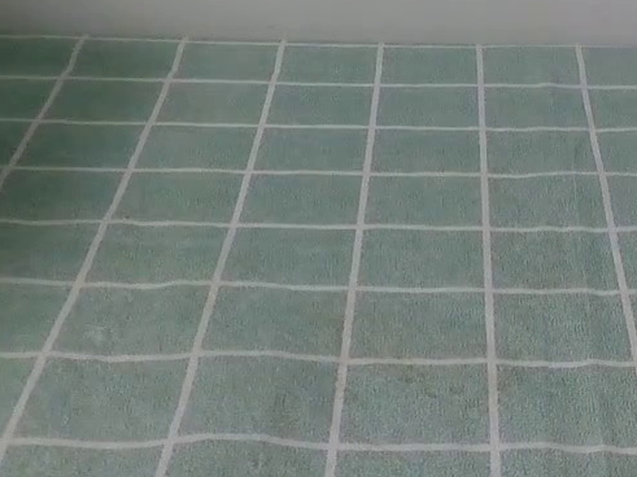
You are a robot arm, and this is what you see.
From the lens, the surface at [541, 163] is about 48 centimeters away.
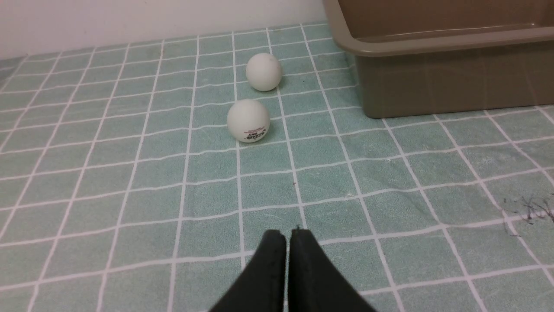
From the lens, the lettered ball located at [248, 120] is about 34 centimeters away.
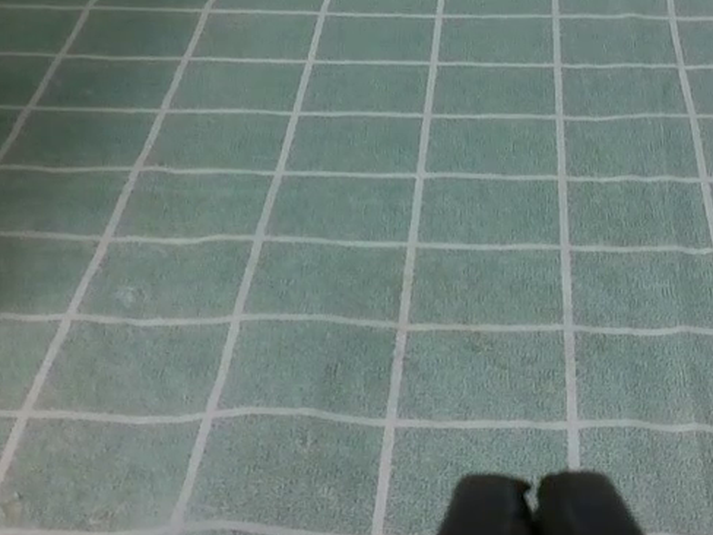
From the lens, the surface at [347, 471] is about 34 centimeters away.
